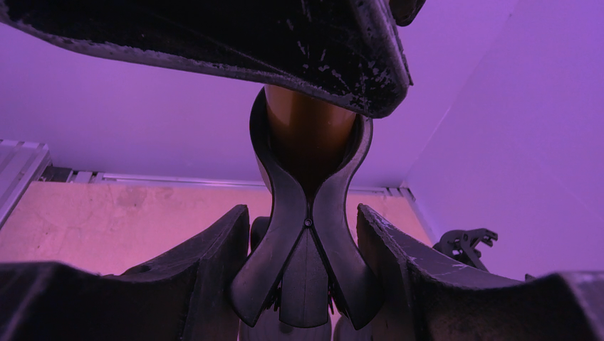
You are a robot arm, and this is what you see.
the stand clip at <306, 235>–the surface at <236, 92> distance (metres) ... 0.467
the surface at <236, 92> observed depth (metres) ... 0.528
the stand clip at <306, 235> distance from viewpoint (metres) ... 0.106
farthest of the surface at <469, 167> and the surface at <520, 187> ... surface at <469, 167>
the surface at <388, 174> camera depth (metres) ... 0.741
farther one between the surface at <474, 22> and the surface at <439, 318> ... surface at <474, 22>
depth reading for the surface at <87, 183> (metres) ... 0.513
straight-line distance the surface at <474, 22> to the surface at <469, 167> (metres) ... 0.256
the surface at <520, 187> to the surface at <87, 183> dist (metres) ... 0.708
